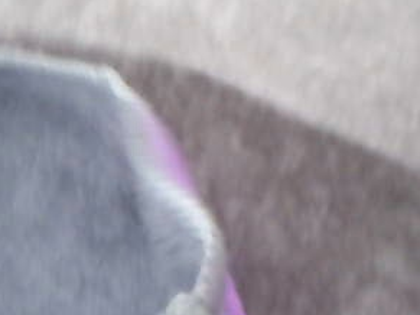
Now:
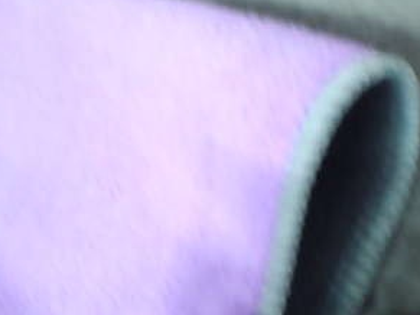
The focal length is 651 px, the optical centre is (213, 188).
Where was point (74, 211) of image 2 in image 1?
out of view
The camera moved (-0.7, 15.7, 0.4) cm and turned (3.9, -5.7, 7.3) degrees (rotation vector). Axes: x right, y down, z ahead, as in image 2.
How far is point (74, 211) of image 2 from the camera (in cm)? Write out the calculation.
Match in image 1: out of view, so can't triangulate
Depth by eye ≈ 18.9 cm
